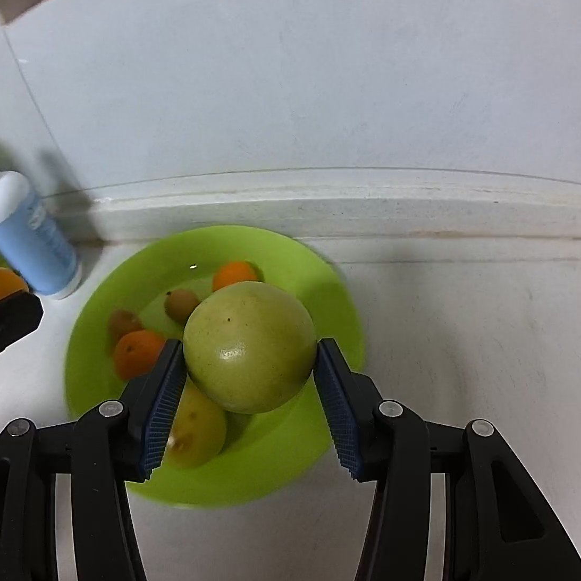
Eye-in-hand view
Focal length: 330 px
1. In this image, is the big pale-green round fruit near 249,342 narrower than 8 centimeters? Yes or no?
Yes
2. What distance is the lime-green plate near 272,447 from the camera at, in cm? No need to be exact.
17 centimeters
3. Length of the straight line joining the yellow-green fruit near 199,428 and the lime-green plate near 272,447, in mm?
50 millimeters
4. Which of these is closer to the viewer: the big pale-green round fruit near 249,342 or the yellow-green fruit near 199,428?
The big pale-green round fruit
